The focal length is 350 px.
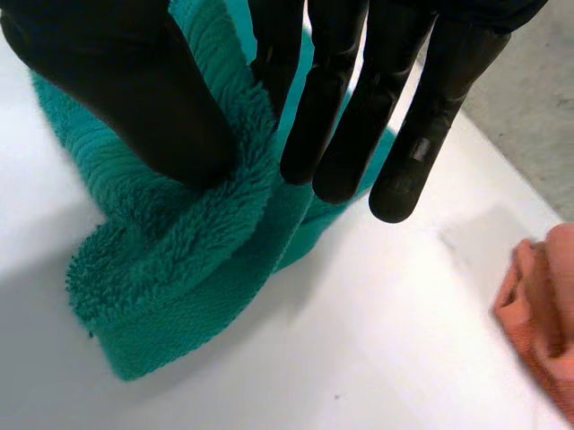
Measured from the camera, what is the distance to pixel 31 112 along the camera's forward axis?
0.157 metres

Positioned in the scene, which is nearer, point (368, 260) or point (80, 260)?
point (80, 260)

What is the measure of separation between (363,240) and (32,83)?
7.94 inches

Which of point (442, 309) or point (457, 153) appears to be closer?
point (442, 309)

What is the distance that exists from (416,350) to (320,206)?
0.101 meters

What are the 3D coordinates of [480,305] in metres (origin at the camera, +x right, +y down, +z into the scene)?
(0.152, 0.072, 0.272)

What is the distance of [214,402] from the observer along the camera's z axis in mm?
131

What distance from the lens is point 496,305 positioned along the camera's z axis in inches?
11.07

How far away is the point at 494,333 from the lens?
26.0 cm

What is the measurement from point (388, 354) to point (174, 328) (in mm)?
120

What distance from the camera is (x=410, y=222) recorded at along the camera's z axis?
0.282m

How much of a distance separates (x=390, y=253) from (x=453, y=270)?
7.0 cm

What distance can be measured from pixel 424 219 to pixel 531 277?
110 mm

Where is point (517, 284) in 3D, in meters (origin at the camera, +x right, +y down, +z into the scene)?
(0.205, 0.063, 0.306)

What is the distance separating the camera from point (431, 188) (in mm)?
339

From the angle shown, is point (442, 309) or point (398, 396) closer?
point (398, 396)

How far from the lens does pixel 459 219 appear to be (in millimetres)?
334

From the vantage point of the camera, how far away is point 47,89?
0.160 meters

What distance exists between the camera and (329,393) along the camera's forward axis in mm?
159

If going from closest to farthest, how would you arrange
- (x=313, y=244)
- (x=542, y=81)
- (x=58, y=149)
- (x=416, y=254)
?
(x=58, y=149) < (x=313, y=244) < (x=416, y=254) < (x=542, y=81)

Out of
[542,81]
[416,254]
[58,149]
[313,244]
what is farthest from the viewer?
[542,81]

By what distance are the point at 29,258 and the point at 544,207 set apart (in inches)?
26.02

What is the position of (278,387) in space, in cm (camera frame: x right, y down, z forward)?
(-0.2, 7.4, 14.8)
